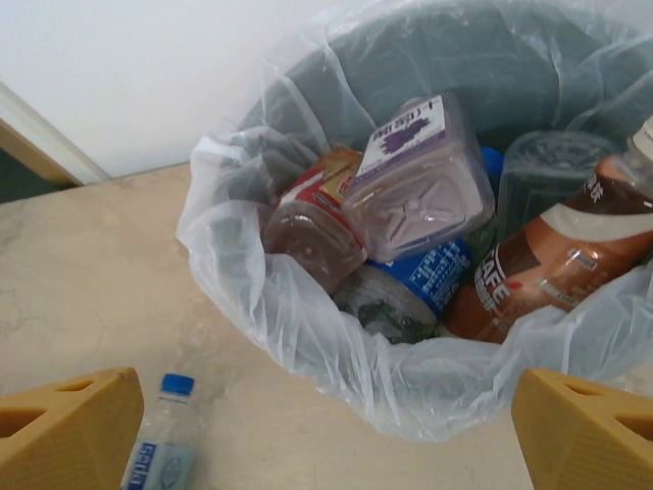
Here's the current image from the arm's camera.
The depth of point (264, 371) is 45 cm.
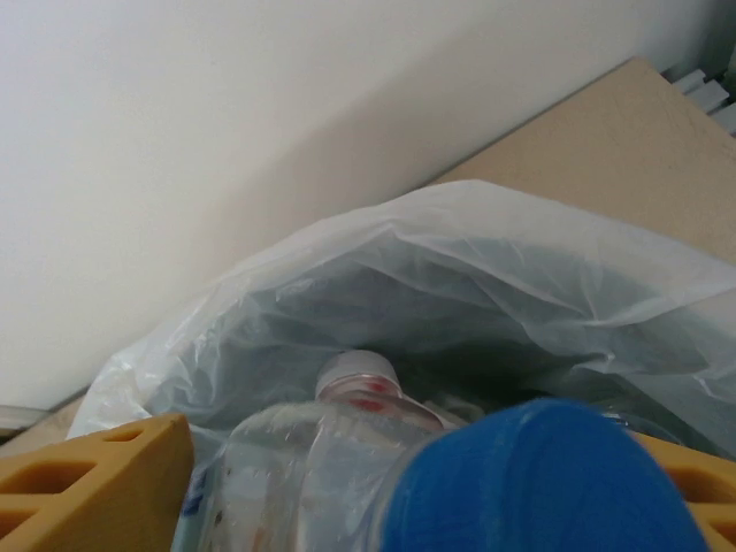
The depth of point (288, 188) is 44 cm.
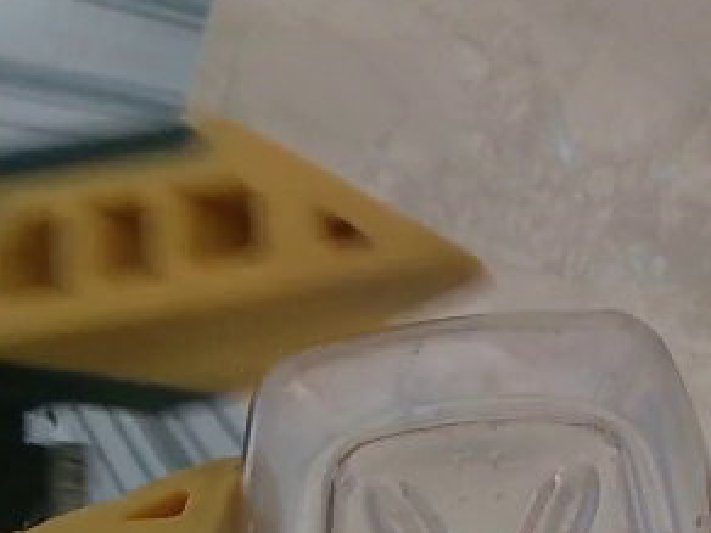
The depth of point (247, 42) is 58 cm.
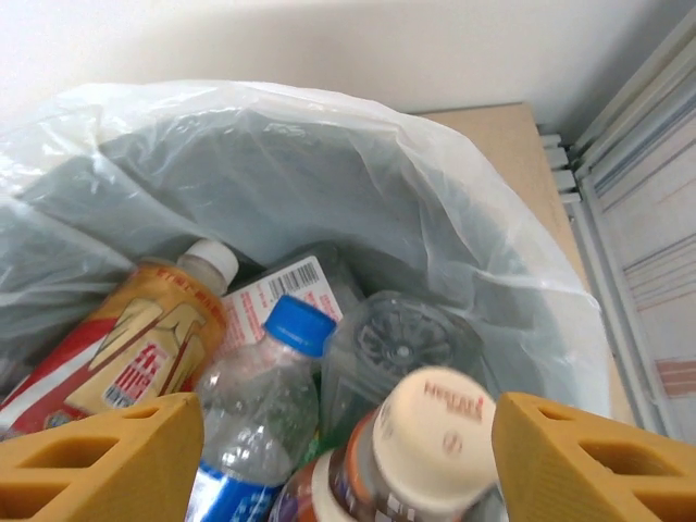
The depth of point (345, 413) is 18 cm.
